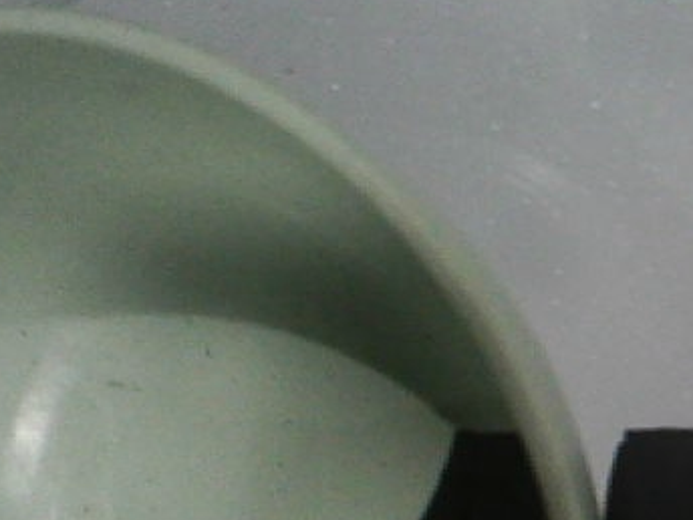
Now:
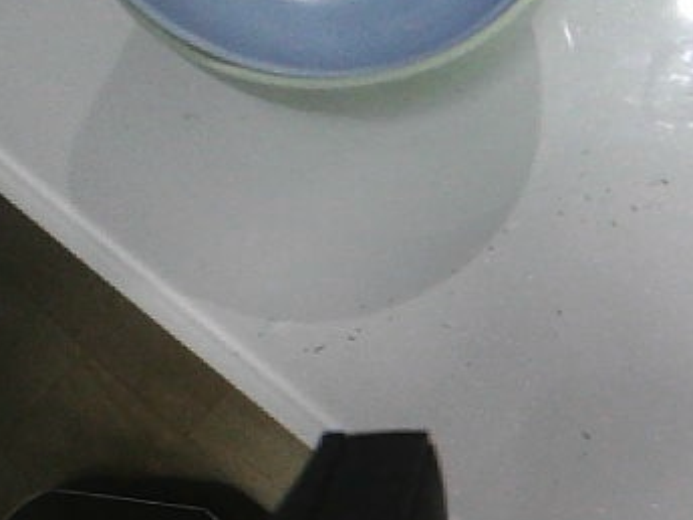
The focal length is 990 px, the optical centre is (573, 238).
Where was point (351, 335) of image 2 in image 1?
out of view
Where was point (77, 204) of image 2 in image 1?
out of view
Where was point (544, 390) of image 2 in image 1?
out of view
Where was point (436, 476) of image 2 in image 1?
on the gripper
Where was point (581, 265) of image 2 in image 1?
out of view
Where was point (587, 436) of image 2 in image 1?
out of view
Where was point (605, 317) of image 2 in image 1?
out of view
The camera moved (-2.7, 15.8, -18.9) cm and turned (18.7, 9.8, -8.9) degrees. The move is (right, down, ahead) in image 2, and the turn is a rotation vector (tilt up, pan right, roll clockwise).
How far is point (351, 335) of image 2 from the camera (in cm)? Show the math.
Match in image 1: out of view, so can't triangulate
Estimated depth ≈ 29.4 cm
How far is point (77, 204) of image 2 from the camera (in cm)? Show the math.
Match in image 1: out of view, so can't triangulate
Estimated depth ≈ 30.5 cm
